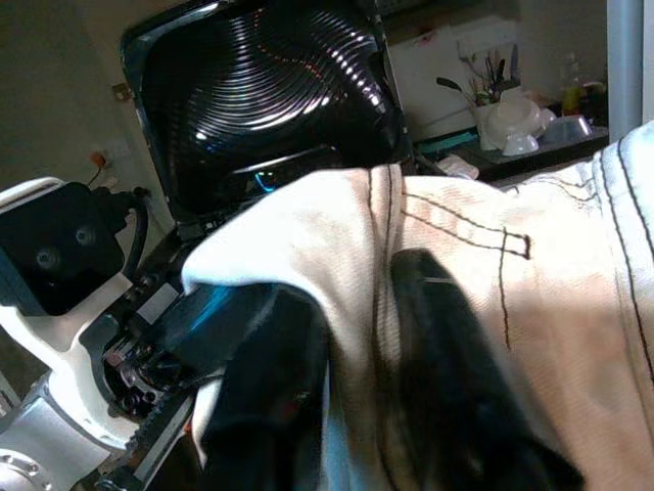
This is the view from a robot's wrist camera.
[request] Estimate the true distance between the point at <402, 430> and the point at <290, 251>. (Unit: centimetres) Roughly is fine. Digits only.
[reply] 4
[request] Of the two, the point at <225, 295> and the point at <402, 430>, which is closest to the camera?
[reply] point at <402, 430>
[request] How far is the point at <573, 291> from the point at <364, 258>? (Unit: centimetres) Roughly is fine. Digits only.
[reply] 6
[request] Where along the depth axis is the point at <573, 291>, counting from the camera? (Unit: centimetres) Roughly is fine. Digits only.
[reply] 10
